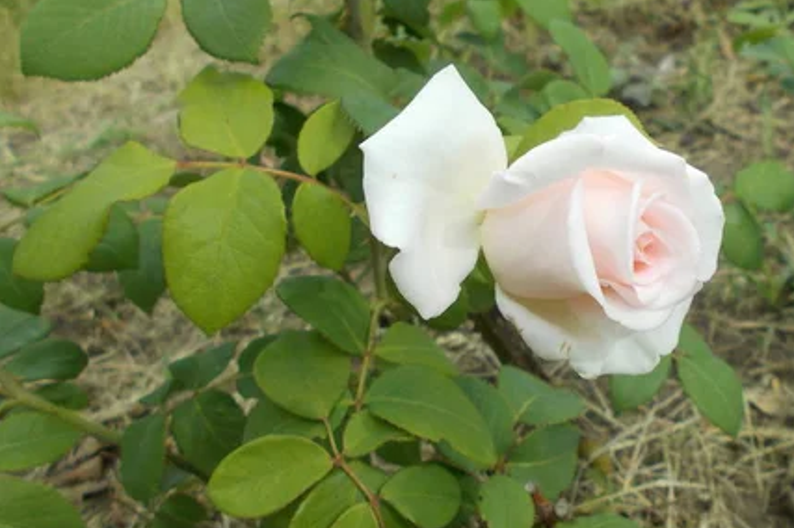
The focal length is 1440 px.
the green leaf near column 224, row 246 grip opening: 4 centimetres
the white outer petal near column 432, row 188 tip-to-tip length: 8 centimetres
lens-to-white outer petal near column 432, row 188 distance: 45 centimetres
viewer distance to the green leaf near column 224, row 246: 48 centimetres
